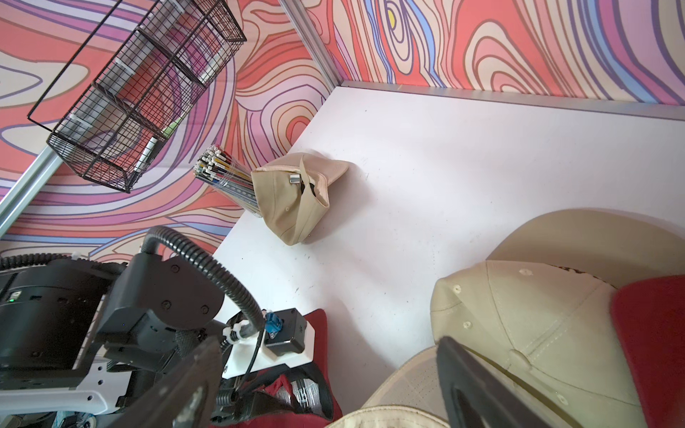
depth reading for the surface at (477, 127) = 42.2 cm
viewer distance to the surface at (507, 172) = 36.1 cm
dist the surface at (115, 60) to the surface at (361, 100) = 52.1 cm
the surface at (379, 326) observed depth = 36.0 cm
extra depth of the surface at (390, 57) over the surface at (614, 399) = 38.6 cm
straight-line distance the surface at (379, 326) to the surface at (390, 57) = 53.7 cm
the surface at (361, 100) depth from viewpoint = 63.4 cm
